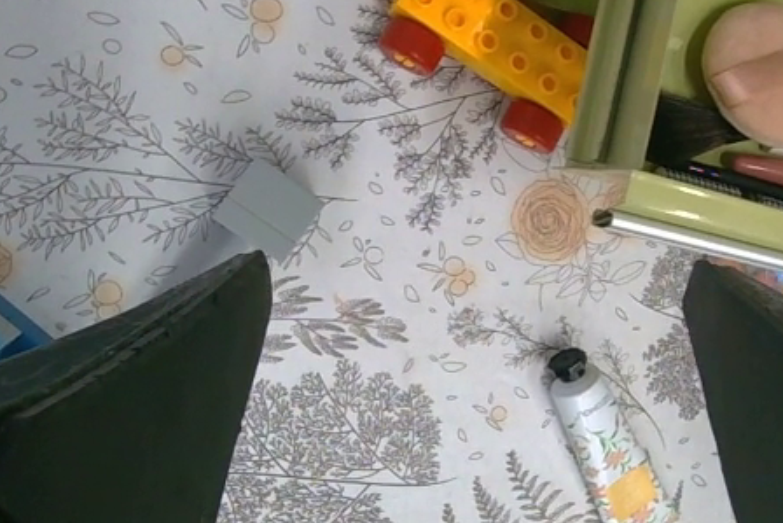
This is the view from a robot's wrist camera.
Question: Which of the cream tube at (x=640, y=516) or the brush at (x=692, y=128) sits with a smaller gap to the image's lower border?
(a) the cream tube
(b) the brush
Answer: a

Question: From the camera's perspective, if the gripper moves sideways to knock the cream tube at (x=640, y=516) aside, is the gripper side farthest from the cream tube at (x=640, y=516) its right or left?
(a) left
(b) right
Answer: a

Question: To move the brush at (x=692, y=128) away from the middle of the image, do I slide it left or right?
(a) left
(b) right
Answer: b

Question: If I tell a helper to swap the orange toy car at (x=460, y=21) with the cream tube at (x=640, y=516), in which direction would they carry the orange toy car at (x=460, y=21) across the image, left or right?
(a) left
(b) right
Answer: b

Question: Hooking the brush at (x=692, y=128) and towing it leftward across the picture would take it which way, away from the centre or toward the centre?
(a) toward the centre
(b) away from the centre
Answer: a

